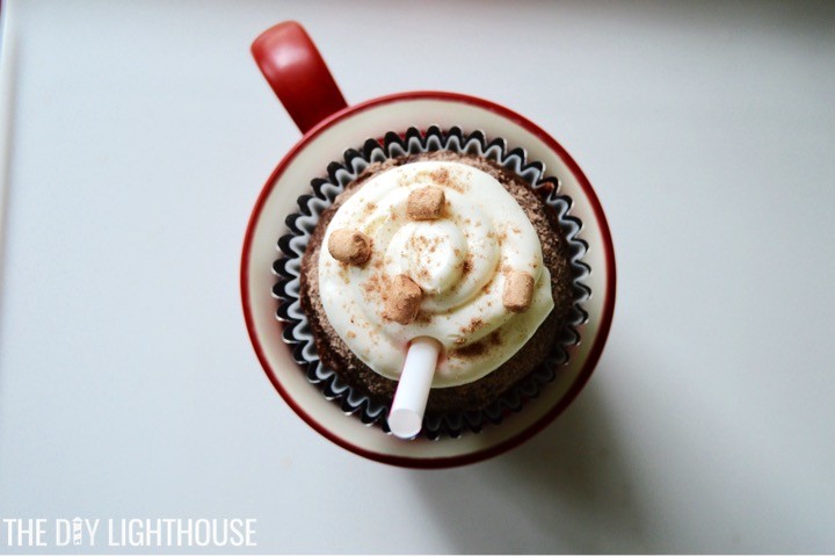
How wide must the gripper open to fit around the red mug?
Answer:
Somewhere near 0.087 meters.
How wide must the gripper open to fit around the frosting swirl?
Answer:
Somewhere near 0.052 meters.
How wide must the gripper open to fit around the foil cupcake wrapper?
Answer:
Somewhere near 0.075 meters.
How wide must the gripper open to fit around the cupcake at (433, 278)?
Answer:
Somewhere near 0.069 meters.
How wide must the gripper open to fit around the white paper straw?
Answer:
Somewhere near 0.006 meters.
